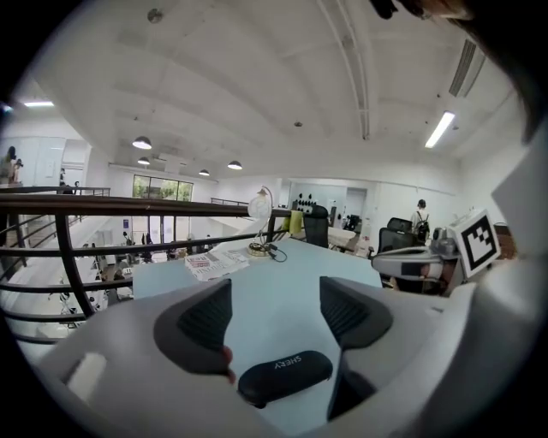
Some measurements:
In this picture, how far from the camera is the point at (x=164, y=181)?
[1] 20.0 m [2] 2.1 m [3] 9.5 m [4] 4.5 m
[4] 4.5 m
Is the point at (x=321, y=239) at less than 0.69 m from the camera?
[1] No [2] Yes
[1] No
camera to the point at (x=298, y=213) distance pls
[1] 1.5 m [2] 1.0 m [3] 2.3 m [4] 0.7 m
[1] 1.5 m
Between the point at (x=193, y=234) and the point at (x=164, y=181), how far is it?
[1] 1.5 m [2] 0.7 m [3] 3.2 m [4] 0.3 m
[3] 3.2 m
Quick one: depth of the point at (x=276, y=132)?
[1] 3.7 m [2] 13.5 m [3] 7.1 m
[1] 3.7 m
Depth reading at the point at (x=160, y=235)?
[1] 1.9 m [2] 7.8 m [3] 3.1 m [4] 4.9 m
[4] 4.9 m
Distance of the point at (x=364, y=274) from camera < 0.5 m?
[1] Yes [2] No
[2] No
